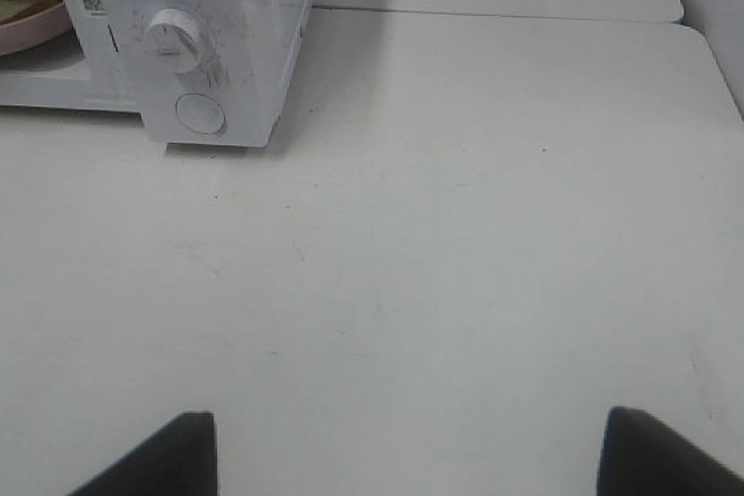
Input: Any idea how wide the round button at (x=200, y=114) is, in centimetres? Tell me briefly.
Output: In reality, the round button at (x=200, y=114) is 3.5cm wide.
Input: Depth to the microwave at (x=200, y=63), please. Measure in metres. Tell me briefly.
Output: The microwave at (x=200, y=63) sits 0.454m from the camera.
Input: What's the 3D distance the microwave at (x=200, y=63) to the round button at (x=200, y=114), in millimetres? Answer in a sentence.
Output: The actual distance between the microwave at (x=200, y=63) and the round button at (x=200, y=114) is close to 50mm.
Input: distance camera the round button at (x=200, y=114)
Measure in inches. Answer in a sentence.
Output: The round button at (x=200, y=114) appears at a camera distance of 19.6in.
